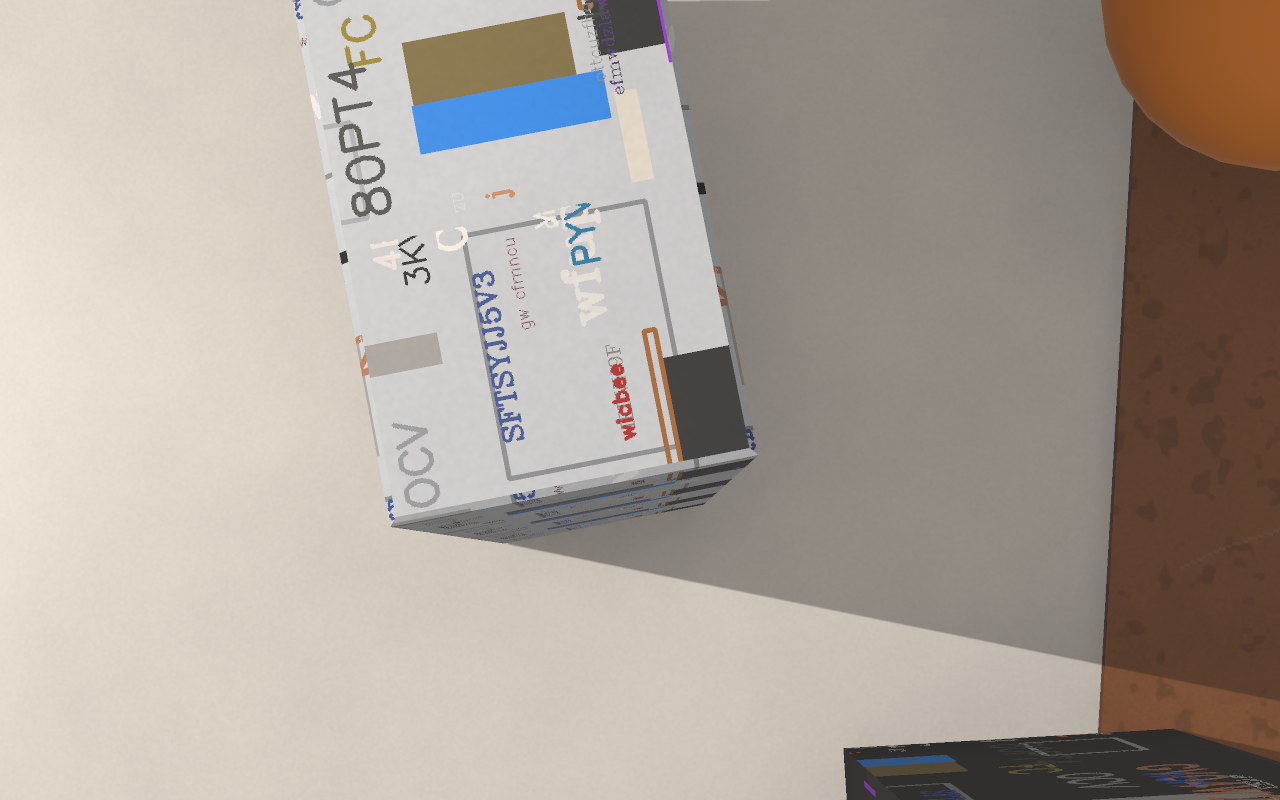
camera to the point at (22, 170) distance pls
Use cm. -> 37.9 cm
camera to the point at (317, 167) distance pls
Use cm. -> 37.9 cm
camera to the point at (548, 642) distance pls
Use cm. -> 37.2 cm
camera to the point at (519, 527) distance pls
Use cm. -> 29.0 cm
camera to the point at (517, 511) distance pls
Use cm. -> 22.7 cm
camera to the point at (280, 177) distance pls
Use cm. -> 37.9 cm
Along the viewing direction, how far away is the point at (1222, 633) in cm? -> 37.0 cm
